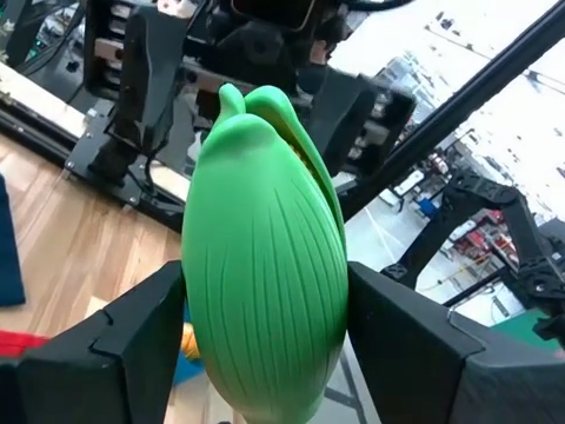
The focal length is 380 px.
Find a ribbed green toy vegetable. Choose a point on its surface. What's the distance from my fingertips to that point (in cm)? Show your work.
Where the fingertips would meet: at (270, 282), depth ≈ 11.0 cm
Ribbed green toy vegetable: at (263, 239), depth ≈ 8.1 cm
Forward = object depth - fingertip depth = 8.1 - 11.0 = -2.9 cm
Right of the fingertips ≈ -0.4 cm
Down from the fingertips ≈ -1.4 cm
Total distance = √(forward² + right² + down²) = √((-2.9)² + (-0.4)² + (-1.4)²) = 3.2 cm
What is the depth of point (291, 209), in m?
0.082
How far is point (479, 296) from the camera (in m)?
3.985
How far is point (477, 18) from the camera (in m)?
3.677
